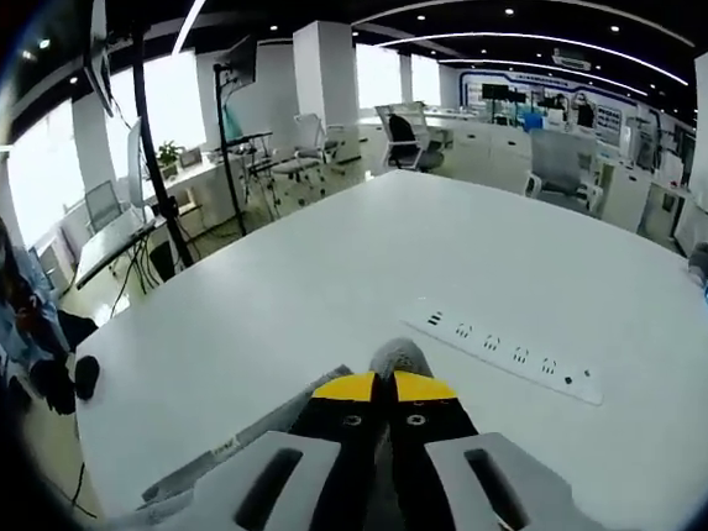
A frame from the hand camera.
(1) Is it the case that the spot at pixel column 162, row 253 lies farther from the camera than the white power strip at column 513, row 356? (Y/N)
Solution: Y
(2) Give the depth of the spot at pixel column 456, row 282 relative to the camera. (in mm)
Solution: Looks like 392 mm.
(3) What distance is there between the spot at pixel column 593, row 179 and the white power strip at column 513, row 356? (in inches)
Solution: Just about 86.7 in.
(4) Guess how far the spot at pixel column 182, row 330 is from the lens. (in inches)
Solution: Looks like 14.1 in.
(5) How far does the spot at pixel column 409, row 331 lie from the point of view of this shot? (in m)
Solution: The camera is 0.326 m from the spot at pixel column 409, row 331.
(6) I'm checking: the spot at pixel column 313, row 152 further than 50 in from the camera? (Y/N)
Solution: Y
